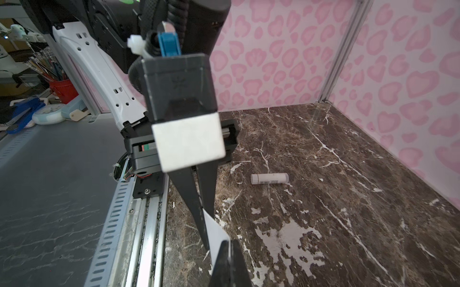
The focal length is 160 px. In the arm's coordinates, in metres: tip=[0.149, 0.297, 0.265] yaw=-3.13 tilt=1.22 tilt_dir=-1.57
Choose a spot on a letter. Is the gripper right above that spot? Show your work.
Letter: at (215, 231)
Where the gripper would land: (224, 283)
Offset right in the picture ≈ -0.009 m
Offset up in the picture ≈ 0.014 m
Picture right, in the arm's axes = (cos(yaw), sin(yaw)) = (cos(-3.13), sin(-3.13)) = (-1.000, -0.012)
Picture up, in the arm's axes = (-sin(yaw), cos(yaw)) = (0.012, -1.000)
Move = offset right × picture right + offset up × picture up = -0.009 × (-1.000, -0.012) + 0.014 × (0.012, -1.000) = (0.009, -0.014) m
Target = tip + move = (0.149, 0.297) + (0.009, -0.014) = (0.158, 0.283) m
Distance to move = √(0.009² + (-0.014)²) = 0.017 m
Lined up (within 0.02 m)? 0.017 < 0.02, so yes
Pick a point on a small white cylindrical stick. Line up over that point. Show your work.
Small white cylindrical stick: at (269, 179)
Where the gripper would land: (224, 283)
Offset right in the picture ≈ 0.116 m
Offset up in the picture ≈ 0.198 m
Picture right, in the arm's axes = (cos(yaw), sin(yaw)) = (cos(-3.13), sin(-3.13)) = (-1.000, -0.012)
Picture up, in the arm's axes = (-sin(yaw), cos(yaw)) = (0.012, -1.000)
Move = offset right × picture right + offset up × picture up = 0.116 × (-1.000, -0.012) + 0.198 × (0.012, -1.000) = (-0.114, -0.199) m
Target = tip + move = (0.149, 0.297) + (-0.114, -0.199) = (0.035, 0.098) m
Distance to move = √((-0.114)² + (-0.199)²) = 0.229 m
Lined up to begin with (within 0.02 m)? 0.229 ≥ 0.02, so no
